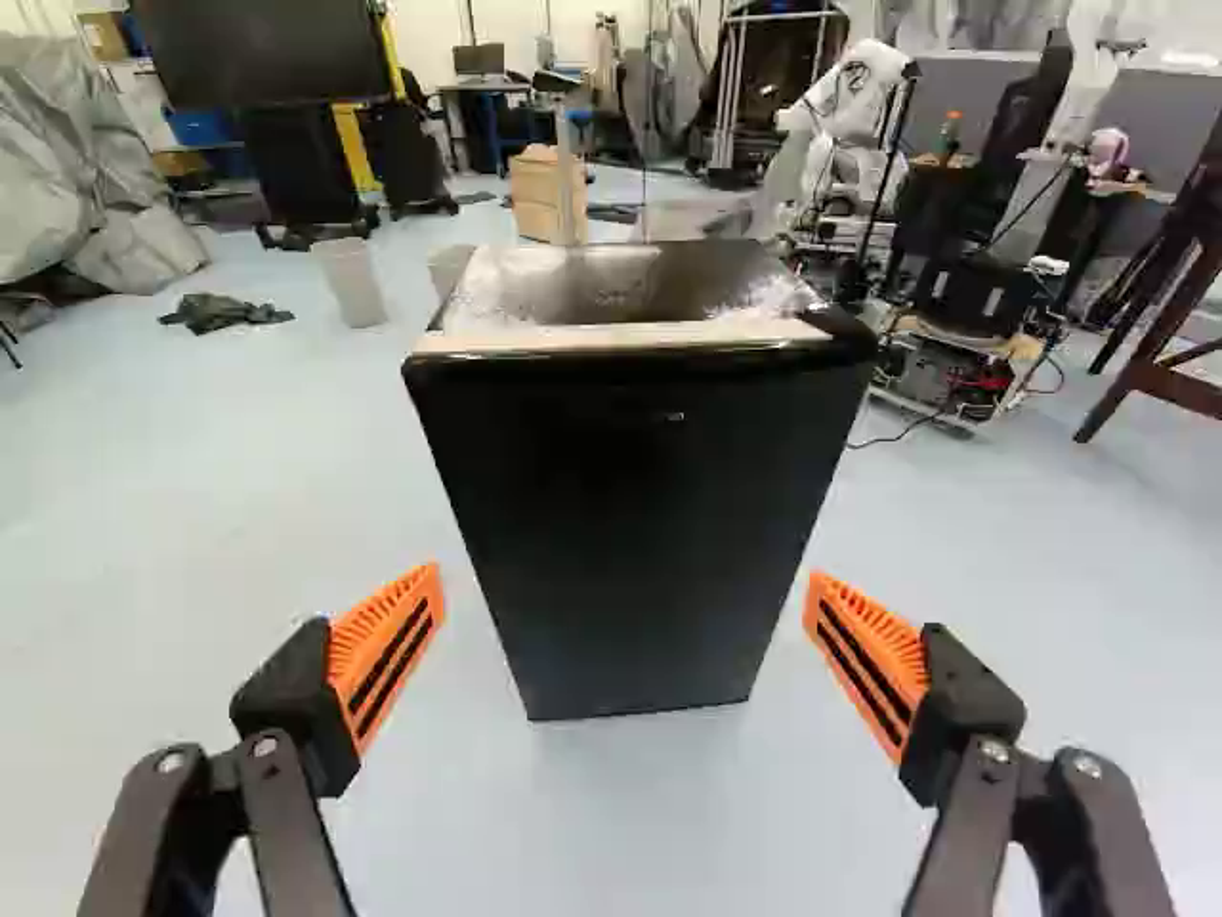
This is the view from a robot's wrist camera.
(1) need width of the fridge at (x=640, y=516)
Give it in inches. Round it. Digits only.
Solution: 18
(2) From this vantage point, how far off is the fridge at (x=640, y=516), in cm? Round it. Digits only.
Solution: 57
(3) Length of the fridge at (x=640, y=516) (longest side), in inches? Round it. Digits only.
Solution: 34
